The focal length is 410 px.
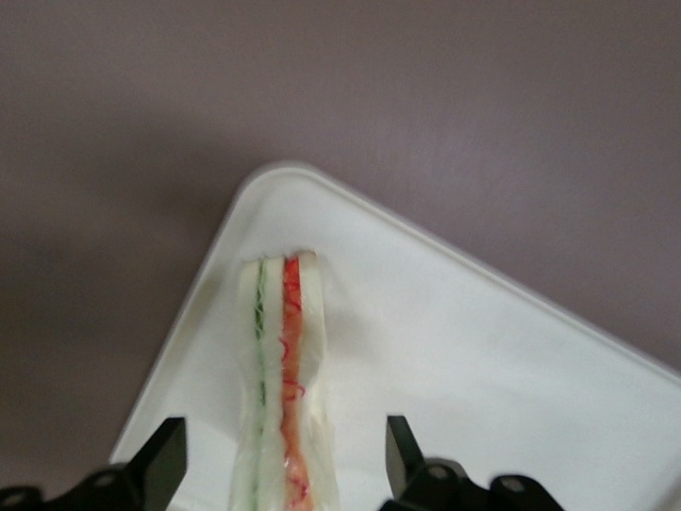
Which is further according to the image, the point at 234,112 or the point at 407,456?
the point at 234,112

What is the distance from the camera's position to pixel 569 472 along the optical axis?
0.923 ft

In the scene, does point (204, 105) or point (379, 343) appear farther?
point (379, 343)

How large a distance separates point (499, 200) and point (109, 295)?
0.797ft

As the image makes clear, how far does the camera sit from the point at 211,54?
0.224 meters

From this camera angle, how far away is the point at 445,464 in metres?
0.111

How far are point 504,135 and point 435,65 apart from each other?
5.6 centimetres

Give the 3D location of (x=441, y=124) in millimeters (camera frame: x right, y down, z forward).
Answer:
(55, -78, 234)

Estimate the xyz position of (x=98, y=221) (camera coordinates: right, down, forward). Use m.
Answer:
(-0.144, -0.023, 0.242)

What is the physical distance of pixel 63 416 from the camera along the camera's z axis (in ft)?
0.877

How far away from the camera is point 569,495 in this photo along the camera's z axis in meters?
0.285

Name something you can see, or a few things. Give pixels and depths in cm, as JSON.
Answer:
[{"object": "sandwich", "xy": [282, 351], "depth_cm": 22.0}, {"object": "cream tray", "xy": [459, 361], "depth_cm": 26.2}]

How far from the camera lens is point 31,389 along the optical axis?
0.862 ft

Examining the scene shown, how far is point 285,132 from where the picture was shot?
0.765 feet

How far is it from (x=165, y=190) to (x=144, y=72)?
6.4 centimetres

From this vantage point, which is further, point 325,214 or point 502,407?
point 502,407

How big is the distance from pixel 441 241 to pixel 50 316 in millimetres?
244

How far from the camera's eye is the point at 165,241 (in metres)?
0.245
